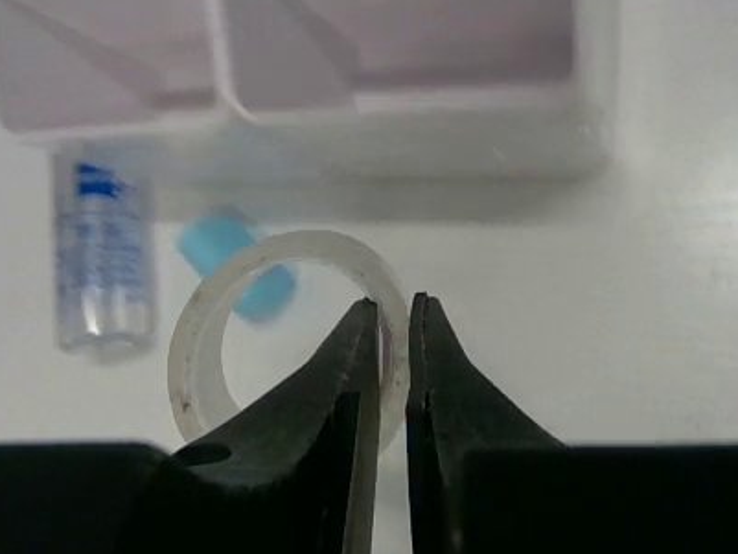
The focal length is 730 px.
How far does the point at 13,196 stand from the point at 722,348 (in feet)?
0.973

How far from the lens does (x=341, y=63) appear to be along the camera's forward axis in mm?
243

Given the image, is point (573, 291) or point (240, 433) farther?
point (573, 291)

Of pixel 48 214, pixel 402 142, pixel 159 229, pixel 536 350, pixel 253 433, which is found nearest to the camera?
pixel 253 433

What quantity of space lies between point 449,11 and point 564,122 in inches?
2.49

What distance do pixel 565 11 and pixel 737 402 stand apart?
0.390ft

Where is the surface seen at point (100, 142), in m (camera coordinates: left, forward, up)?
(0.083, 0.228, 0.042)

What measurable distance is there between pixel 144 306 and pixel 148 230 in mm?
32

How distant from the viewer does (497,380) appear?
226 millimetres

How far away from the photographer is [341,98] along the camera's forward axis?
24.4cm

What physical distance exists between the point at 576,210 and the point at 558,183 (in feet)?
0.035

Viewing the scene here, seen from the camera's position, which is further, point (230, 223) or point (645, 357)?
point (230, 223)

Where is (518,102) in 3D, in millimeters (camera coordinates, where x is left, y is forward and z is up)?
(-34, 160, 39)

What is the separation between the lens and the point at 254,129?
19.9 cm

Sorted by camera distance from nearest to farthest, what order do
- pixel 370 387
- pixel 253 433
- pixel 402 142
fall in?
pixel 253 433 < pixel 370 387 < pixel 402 142

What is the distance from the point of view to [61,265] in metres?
0.276

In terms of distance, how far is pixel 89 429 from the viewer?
11.71 inches

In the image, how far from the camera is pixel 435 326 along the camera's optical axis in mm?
125

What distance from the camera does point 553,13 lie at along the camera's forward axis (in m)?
0.201

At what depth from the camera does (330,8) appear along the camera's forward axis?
8.58 inches

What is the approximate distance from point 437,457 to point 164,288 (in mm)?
234

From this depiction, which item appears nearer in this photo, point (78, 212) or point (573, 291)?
point (573, 291)

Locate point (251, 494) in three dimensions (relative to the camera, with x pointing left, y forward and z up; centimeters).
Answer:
(0.7, 4.4, -1.3)
